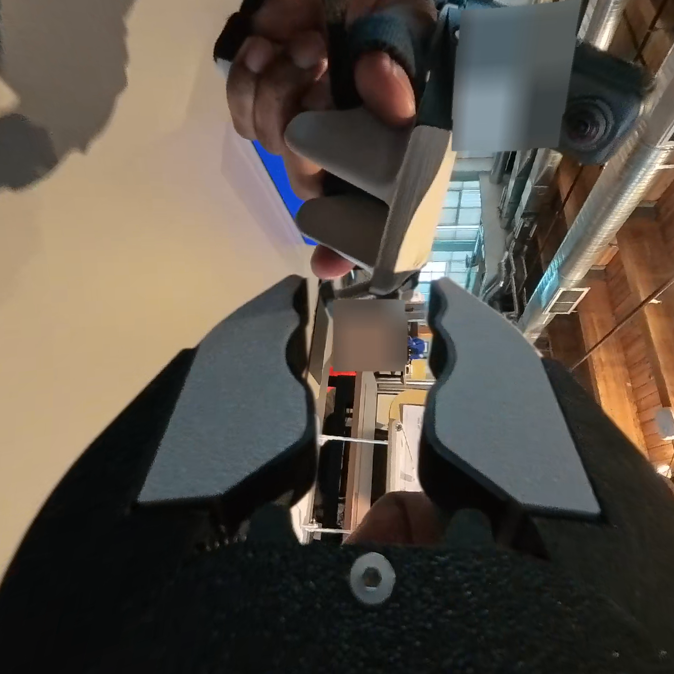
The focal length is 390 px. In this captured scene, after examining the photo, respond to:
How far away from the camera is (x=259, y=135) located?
0.179 metres

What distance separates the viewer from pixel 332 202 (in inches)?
6.88

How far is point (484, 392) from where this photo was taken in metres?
0.079

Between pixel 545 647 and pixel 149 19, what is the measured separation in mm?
378

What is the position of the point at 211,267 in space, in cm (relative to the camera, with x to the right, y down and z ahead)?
(-11.3, -6.7, 37.2)

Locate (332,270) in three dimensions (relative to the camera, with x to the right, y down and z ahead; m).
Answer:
(-0.001, -0.030, 0.172)

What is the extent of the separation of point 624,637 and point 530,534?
16 millimetres

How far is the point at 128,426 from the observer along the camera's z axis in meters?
0.077

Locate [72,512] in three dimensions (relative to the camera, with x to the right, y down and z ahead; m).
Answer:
(-0.039, 0.026, 0.065)

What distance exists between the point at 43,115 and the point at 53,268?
0.078 m

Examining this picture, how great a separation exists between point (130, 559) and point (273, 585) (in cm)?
2.2

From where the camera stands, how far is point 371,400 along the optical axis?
7.980 ft

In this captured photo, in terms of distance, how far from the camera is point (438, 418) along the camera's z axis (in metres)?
0.074

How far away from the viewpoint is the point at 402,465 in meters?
0.687

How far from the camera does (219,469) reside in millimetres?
69

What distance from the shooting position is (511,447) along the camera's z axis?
6.8cm
